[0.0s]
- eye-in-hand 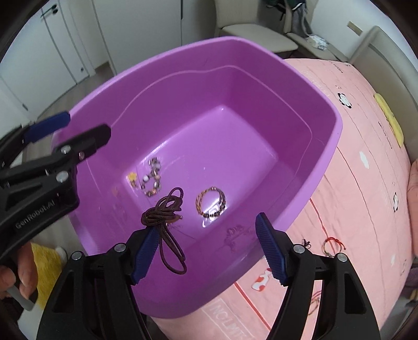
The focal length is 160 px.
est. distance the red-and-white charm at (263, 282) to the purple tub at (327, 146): 27.2 cm
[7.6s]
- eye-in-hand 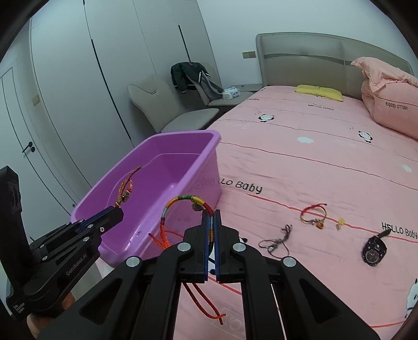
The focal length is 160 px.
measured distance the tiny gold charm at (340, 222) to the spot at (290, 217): 14.3 cm
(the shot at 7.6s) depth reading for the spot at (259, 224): 36.2 cm
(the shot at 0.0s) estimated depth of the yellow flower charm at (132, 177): 29.8 cm
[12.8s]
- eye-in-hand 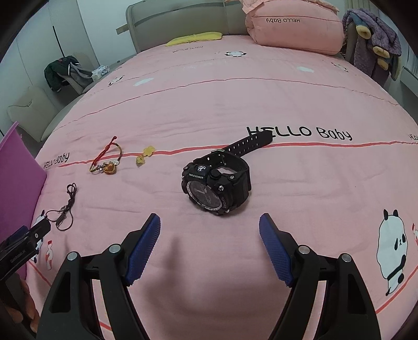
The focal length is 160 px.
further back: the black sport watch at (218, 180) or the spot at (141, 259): the black sport watch at (218, 180)
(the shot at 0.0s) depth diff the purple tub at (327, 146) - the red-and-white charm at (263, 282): -11.1 cm
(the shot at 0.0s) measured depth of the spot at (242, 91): 30.3 cm
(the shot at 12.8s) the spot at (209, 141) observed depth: 22.1 cm
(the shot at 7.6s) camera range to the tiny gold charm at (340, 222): 29.1 cm
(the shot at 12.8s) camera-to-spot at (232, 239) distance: 13.9 cm
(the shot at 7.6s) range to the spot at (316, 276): 22.3 cm
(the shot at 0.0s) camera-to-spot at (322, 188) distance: 33.3 cm
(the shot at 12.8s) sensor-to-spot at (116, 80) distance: 58.9 cm
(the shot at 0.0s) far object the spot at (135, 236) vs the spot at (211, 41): the spot at (211, 41)
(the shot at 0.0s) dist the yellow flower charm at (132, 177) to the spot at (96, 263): 26.0 cm
